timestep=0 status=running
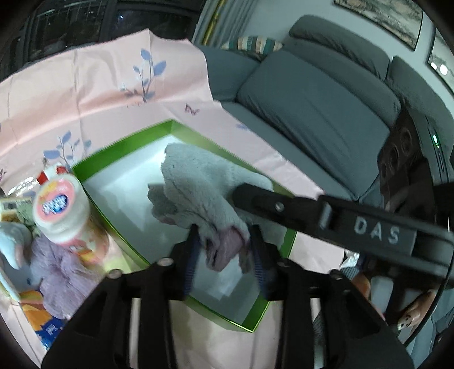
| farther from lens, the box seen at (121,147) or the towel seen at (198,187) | the box |
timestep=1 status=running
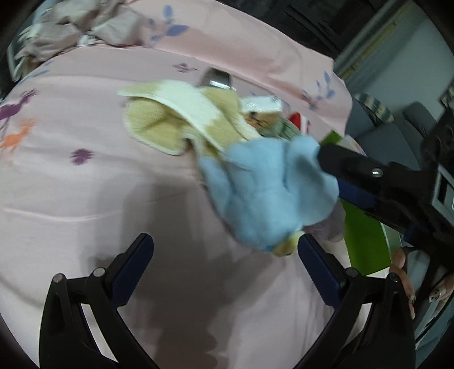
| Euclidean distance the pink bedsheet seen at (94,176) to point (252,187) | 14.0 centimeters |
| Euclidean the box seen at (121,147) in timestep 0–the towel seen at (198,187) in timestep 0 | 20.0 centimeters |
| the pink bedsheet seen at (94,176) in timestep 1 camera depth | 12.4 centimeters |
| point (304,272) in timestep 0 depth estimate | 6.4 centimeters |
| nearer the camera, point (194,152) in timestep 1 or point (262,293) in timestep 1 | point (262,293) in timestep 1 |
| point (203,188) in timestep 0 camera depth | 9.5 centimeters |
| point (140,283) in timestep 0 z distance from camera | 6.1 centimeters |
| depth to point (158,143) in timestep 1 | 17.5 centimeters |
